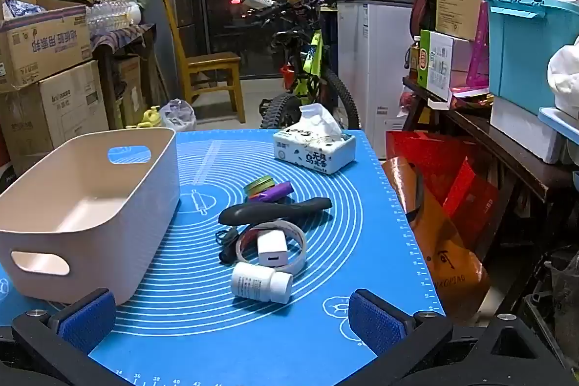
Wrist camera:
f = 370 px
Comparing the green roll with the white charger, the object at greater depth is the green roll.
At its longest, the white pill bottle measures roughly 6.4 centimeters.
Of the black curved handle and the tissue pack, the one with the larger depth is the tissue pack.
